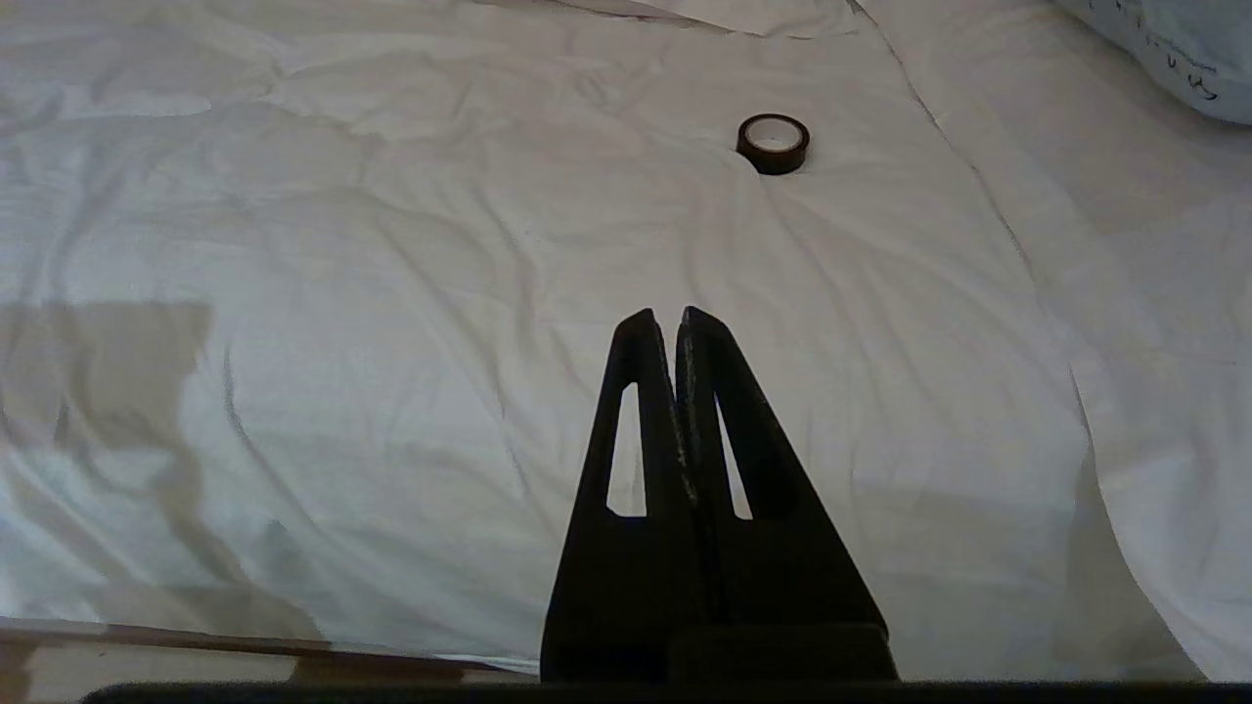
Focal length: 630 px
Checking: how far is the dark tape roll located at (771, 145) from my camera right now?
47.3 cm.
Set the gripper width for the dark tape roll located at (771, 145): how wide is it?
5.2 cm.
